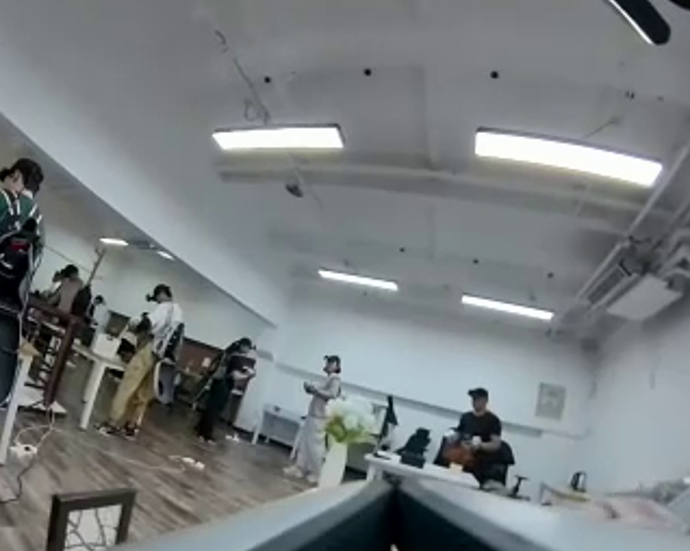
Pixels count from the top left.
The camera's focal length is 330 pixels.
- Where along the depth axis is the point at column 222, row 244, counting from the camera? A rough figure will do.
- 4.8 metres
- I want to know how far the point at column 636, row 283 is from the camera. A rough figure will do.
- 2.5 metres
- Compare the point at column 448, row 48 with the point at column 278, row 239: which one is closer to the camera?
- the point at column 448, row 48
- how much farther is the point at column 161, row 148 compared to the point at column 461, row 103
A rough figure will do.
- 1.0 metres
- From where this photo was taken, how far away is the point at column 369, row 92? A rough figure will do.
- 2.8 metres
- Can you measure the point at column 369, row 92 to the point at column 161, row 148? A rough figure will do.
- 2.5 metres
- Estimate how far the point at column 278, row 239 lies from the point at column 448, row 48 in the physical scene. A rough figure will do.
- 4.1 metres
